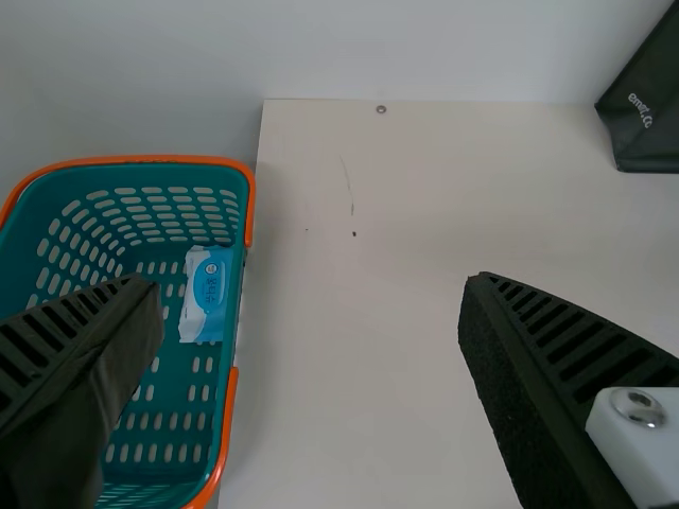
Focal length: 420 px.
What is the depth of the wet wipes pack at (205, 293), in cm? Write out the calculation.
True size: about 13.3 cm
Opposite edges: (200, 341), (210, 248)
Size in the image = sqrt((210 - 200)^2 + (341 - 248)^2) = 94 px
Distance from the camera = focal length * true size / size in the image = 420 * 13.3 / 94 = 59.4 cm
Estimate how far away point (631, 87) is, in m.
0.526
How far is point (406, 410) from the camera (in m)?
0.415
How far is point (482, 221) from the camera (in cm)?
51.0
